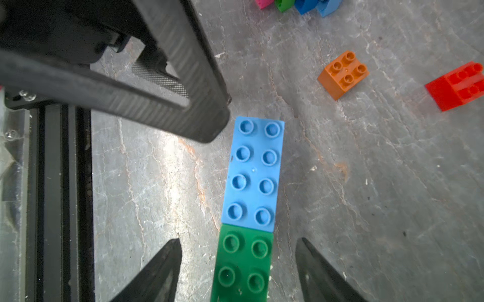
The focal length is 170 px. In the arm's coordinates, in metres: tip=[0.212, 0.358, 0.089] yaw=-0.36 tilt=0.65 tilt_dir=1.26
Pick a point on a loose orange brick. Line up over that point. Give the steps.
Loose orange brick: pixel (342, 74)
Spot straight below the gripper: (238, 246)
Gap right in the image ≈ 0.102 m
Gap up in the image ≈ 0.136 m
Image right, in the arm's axes = (cos(yaw), sin(yaw)) = (cos(-0.36), sin(-0.36)) = (0.936, -0.352)
Image up, in the arm's axes = (-sin(yaw), cos(yaw)) = (0.352, 0.936)
Move = gap right × image right + gap up × image up = 0.102 × (0.936, -0.352) + 0.136 × (0.352, 0.936) = (0.143, 0.091) m
Target = tip + move = (0.212, 0.358) + (0.143, 0.091) = (0.355, 0.449) m
Distance to move = √(0.143² + 0.091²) = 0.169 m
Lined up before the move (within 0.02 m)? 0.169 ≥ 0.02, so no
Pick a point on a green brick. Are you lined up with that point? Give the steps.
Green brick: pixel (242, 264)
Spot straight below the gripper: (238, 246)
Gap right in the image ≈ 0.002 m
Gap up in the image ≈ -0.009 m
Image right, in the arm's axes = (cos(yaw), sin(yaw)) = (cos(-0.36), sin(-0.36)) = (0.936, -0.352)
Image up, in the arm's axes = (-sin(yaw), cos(yaw)) = (0.352, 0.936)
Move = gap right × image right + gap up × image up = 0.002 × (0.936, -0.352) + (-0.009) × (0.352, 0.936) = (-0.001, -0.009) m
Target = tip + move = (0.212, 0.358) + (-0.001, -0.009) = (0.211, 0.349) m
Distance to move = √((-0.001)² + (-0.009)²) = 0.009 m
Lined up (within 0.02 m)? 0.009 < 0.02, so yes
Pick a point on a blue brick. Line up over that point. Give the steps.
Blue brick: pixel (252, 173)
Spot straight below the gripper: (238, 246)
Gap right in the image ≈ 0.008 m
Gap up in the image ≈ 0.039 m
Image right, in the arm's axes = (cos(yaw), sin(yaw)) = (cos(-0.36), sin(-0.36)) = (0.936, -0.352)
Image up, in the arm's axes = (-sin(yaw), cos(yaw)) = (0.352, 0.936)
Move = gap right × image right + gap up × image up = 0.008 × (0.936, -0.352) + 0.039 × (0.352, 0.936) = (0.021, 0.034) m
Target = tip + move = (0.212, 0.358) + (0.021, 0.034) = (0.233, 0.392) m
Distance to move = √(0.021² + 0.034²) = 0.040 m
Lined up before the move (within 0.02 m)? 0.040 ≥ 0.02, so no
